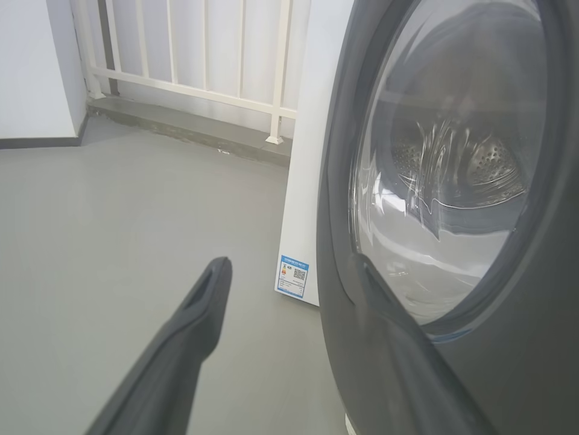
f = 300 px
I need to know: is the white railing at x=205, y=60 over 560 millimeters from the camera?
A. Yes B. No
A
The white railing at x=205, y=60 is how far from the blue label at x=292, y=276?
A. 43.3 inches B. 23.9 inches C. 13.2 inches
A
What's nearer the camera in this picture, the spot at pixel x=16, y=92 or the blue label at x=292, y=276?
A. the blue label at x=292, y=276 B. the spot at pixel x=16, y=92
A
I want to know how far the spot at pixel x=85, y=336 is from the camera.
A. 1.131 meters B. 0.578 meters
B
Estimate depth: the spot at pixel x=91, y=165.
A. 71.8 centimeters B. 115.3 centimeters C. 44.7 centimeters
B
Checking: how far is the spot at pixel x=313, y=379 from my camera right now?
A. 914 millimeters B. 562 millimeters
B
